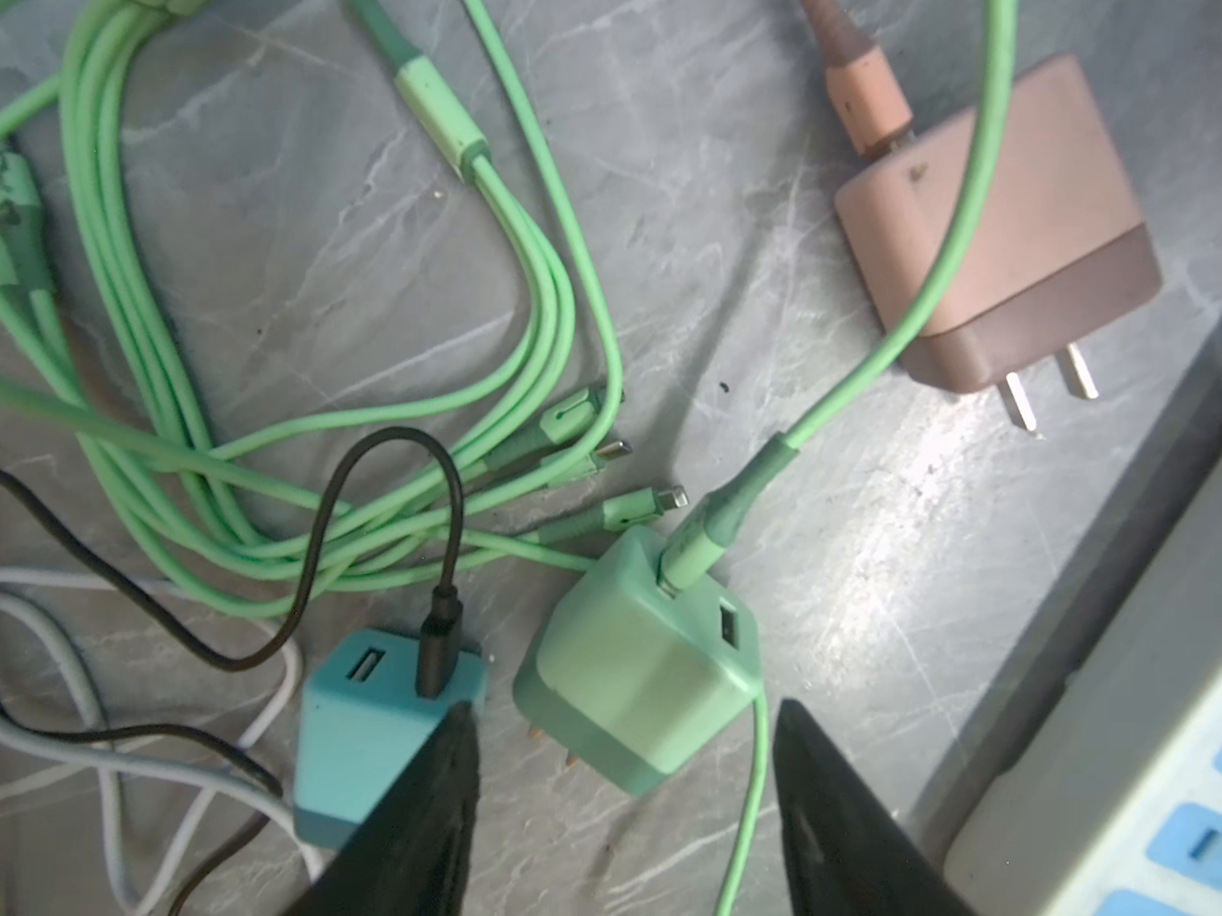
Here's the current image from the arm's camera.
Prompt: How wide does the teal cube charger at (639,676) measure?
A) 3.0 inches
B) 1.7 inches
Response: B

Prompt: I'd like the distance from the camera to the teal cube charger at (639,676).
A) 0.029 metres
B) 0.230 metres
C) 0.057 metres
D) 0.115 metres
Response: D

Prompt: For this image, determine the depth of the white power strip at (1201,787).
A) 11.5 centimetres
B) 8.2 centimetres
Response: A

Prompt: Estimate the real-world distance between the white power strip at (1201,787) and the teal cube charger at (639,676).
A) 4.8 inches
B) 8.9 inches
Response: A

